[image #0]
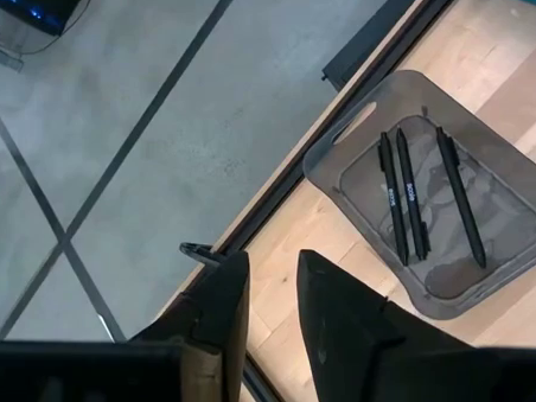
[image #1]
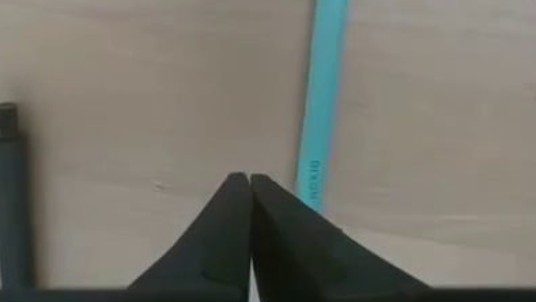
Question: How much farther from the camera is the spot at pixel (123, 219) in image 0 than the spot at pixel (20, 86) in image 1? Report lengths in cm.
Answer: 169 cm

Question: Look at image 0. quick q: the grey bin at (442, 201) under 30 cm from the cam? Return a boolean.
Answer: false

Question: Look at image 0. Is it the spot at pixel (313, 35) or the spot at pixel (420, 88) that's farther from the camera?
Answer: the spot at pixel (313, 35)

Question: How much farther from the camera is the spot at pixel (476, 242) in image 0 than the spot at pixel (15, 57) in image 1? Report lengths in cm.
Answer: 27 cm

